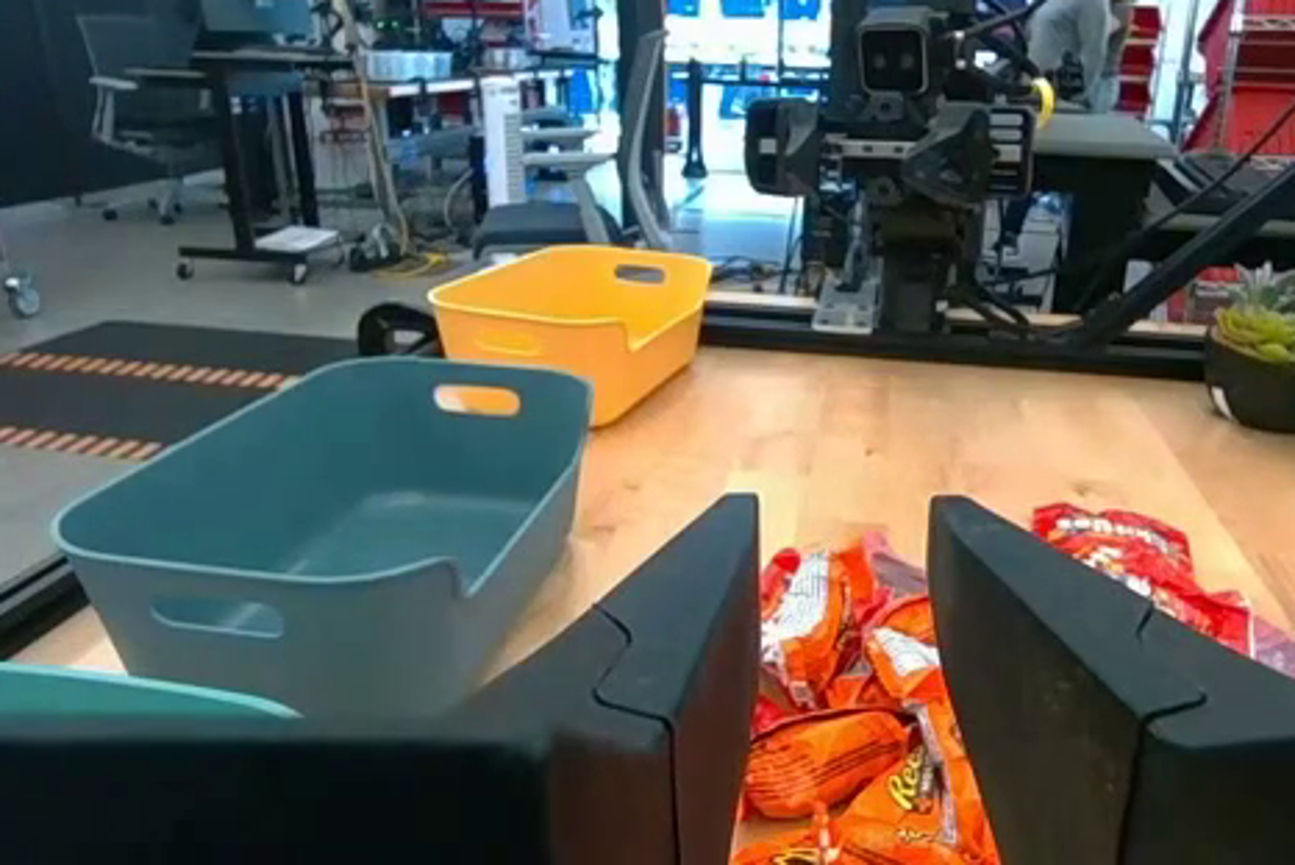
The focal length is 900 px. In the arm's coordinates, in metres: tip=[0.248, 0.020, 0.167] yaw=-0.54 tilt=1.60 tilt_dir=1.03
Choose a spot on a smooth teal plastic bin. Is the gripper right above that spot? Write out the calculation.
Smooth teal plastic bin: pixel (237, 596)
Where the gripper would land: below the picture
Error right in the picture ≈ -0.178 m
Error up in the picture ≈ 0.146 m
Picture right, in the arm's axes = (cos(yaw), sin(yaw)) = (cos(-0.54), sin(-0.54)) = (0.858, -0.514)
Picture up, in the arm's axes = (-sin(yaw), cos(yaw)) = (0.514, 0.858)
Move = error right × picture right + error up × picture up = -0.178 × (0.858, -0.514) + 0.146 × (0.514, 0.858) = (-0.078, 0.217) m
New position = tip + move = (0.248, 0.020) + (-0.078, 0.217) = (0.170, 0.237) m
Length of the move = √((-0.078)² + 0.217²) = 0.231 m
Lined up (within 0.02 m)? 0.231 ≥ 0.02, so no
